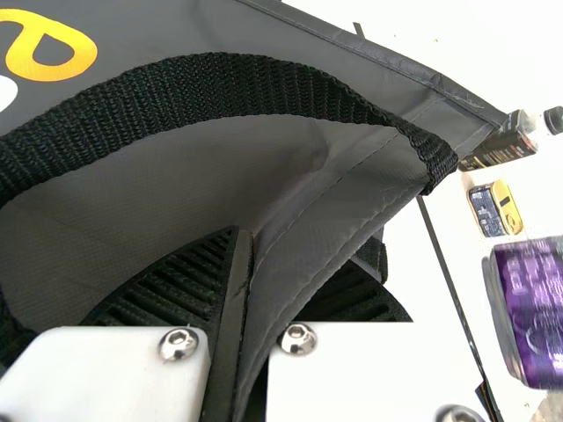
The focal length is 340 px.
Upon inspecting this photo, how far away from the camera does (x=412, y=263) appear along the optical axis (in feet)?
1.601

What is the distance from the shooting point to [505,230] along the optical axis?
57.8cm

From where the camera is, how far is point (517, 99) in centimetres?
65.5

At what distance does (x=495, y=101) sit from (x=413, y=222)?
380mm

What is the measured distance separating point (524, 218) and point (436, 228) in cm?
28.6

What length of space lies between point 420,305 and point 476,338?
13.3 cm

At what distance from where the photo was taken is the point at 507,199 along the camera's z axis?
0.593 metres

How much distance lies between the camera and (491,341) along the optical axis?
54.0 cm

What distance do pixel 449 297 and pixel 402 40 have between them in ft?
1.466

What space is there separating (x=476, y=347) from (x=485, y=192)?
0.256 metres

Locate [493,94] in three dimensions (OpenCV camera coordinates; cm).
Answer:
(42.8, -22.5, 68.8)

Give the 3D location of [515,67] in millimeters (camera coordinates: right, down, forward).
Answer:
(447, -265, 650)

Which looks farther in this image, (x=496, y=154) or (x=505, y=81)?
(x=505, y=81)

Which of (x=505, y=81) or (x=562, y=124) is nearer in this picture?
(x=562, y=124)

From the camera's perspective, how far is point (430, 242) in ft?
1.707

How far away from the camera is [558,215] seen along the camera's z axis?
640 mm

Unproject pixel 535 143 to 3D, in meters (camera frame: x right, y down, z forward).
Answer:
(0.386, -0.094, 0.517)

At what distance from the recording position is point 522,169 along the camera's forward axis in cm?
66.9

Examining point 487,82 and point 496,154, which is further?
point 487,82

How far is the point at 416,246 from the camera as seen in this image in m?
0.501

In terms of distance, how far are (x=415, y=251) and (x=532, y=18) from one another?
0.496 m
